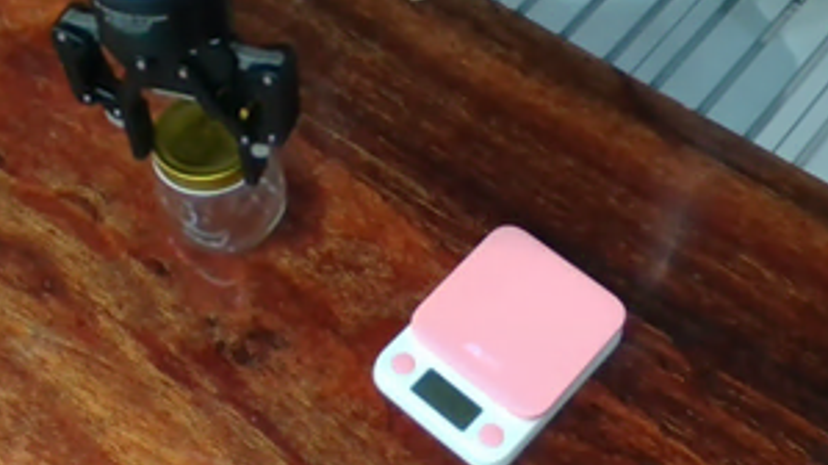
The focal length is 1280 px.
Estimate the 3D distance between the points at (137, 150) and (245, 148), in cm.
8.0
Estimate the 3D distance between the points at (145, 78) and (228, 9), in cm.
7.5
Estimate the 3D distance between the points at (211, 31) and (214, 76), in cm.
3.5
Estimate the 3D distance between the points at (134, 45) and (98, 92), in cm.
9.6
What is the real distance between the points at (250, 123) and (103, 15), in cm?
11.0
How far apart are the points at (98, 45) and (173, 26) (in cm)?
9.4
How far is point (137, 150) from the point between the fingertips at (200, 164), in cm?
3.9
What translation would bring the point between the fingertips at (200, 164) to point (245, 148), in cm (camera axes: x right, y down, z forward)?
3.3, -0.6, -4.3
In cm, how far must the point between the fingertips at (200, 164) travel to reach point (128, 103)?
6.3
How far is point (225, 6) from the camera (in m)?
0.683
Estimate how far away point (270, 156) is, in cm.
76.5
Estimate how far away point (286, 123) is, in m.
0.735
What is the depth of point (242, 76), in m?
0.735
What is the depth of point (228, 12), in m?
0.687
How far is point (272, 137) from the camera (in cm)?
72.8
